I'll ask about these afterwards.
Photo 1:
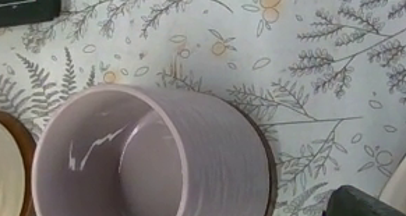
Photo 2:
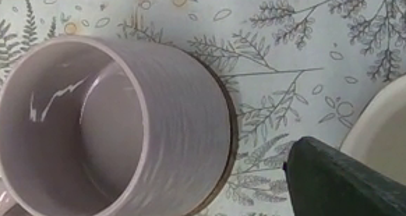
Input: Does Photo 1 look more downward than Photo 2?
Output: no
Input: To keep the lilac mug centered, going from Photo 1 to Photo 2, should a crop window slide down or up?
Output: up
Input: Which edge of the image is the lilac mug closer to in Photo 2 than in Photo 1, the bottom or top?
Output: top
